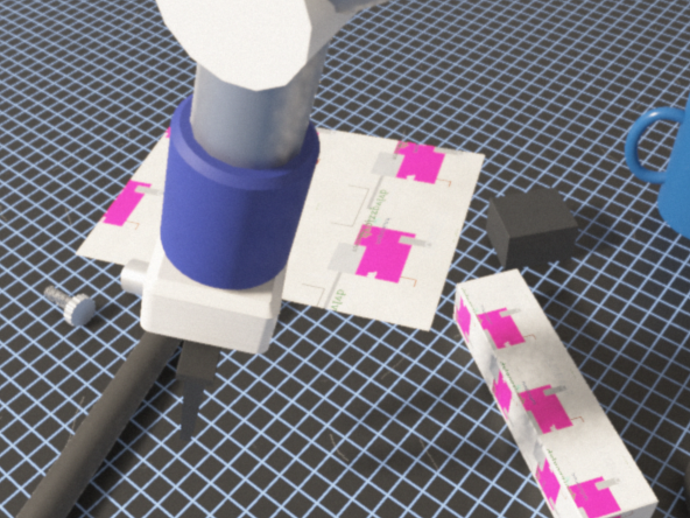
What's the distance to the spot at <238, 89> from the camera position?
From the lens, the spot at <238, 89> is about 0.269 meters away.
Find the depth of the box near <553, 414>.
The z-distance from the camera to the box near <553, 414> is 0.508 meters.
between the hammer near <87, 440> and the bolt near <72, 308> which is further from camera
In terms of distance to the camera, between the hammer near <87, 440> and the bolt near <72, 308> the larger belongs to the bolt.
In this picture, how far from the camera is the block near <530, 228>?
The camera depth at the block near <530, 228> is 0.625 meters.
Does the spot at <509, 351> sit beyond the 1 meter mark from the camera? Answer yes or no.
No
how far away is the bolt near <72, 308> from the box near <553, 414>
The Euclidean distance from the box near <553, 414> to the bolt near <72, 308> measures 0.348 meters.
